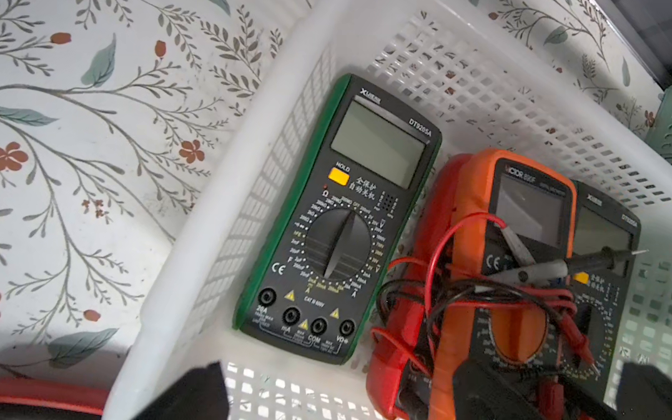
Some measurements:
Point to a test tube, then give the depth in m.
I'd need a view that shows the test tube, and this one doesn't.
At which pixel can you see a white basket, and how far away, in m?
[454, 23], 0.230 metres
